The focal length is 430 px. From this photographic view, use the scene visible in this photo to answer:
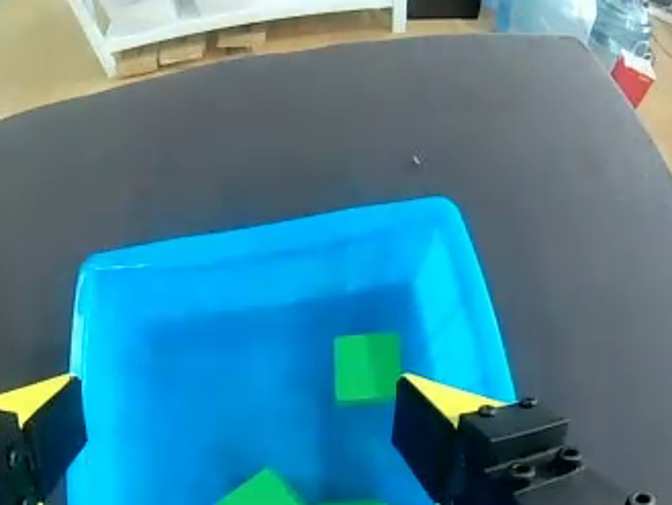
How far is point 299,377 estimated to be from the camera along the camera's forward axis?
0.212 metres

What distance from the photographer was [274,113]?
30.0 cm

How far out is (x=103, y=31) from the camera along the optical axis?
1.243 meters

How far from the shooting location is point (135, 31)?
4.125ft

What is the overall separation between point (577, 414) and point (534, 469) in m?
0.162

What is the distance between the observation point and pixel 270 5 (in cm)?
129.1

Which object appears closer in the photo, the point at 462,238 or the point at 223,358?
the point at 462,238

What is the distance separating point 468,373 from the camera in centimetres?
16.4

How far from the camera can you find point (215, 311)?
216 mm

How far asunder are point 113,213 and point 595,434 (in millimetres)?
335

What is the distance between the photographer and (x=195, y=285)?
189 millimetres

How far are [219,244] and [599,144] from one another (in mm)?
288

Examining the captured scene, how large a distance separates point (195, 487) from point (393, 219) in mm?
161

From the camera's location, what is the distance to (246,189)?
0.890 feet

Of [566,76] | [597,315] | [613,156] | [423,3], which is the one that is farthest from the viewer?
[423,3]

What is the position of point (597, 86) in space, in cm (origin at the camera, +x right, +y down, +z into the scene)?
(23.7, -13.7, 30.9)

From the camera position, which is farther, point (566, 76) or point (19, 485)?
point (566, 76)

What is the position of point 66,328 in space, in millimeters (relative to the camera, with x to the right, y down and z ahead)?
(-166, 50, 230)

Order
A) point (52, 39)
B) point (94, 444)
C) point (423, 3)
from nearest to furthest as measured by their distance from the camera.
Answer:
point (94, 444) < point (423, 3) < point (52, 39)

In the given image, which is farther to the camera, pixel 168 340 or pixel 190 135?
pixel 190 135

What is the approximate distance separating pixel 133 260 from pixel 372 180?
157mm

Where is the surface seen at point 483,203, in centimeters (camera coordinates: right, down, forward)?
(9.4, -3.0, 26.2)

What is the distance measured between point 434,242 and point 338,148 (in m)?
0.118
